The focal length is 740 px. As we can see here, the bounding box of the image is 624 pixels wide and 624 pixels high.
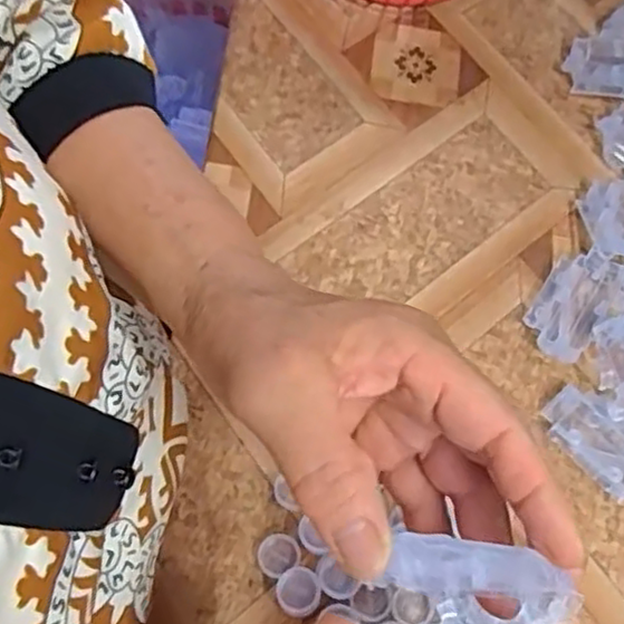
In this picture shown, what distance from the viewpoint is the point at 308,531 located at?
13.70 inches

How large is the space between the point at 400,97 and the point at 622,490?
27.6 centimetres

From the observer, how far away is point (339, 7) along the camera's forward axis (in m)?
0.51

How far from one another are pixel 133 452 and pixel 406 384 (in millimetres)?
127

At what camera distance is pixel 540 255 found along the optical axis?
0.43 meters

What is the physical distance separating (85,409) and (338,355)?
0.09 metres

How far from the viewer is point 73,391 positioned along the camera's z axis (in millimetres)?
256

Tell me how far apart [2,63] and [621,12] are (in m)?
0.39

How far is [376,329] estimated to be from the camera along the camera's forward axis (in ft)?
0.77

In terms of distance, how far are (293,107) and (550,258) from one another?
18.5 cm

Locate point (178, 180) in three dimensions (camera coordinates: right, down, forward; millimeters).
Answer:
(-51, -50, 298)

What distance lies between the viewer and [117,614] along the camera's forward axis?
0.30 m

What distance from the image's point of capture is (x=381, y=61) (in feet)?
1.62

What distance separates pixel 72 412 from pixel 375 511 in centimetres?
11.1

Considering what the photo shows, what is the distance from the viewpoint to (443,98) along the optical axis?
0.48m

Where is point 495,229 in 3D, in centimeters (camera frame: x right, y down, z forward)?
(11.1, -4.8, 44.1)

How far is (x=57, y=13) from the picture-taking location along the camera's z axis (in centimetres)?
32.9

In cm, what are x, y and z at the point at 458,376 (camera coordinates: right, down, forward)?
(4.7, 2.1, 23.0)
